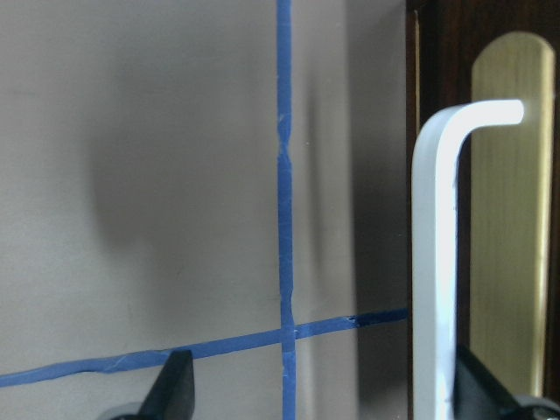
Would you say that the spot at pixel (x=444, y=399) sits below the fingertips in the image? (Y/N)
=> Y.
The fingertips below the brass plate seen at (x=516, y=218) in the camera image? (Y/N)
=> Y.
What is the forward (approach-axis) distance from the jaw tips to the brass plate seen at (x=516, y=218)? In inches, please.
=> Roughly 0.2 inches ahead of the tips.
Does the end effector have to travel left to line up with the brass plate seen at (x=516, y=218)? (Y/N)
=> N
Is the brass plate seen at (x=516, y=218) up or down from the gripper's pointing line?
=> Shift up.
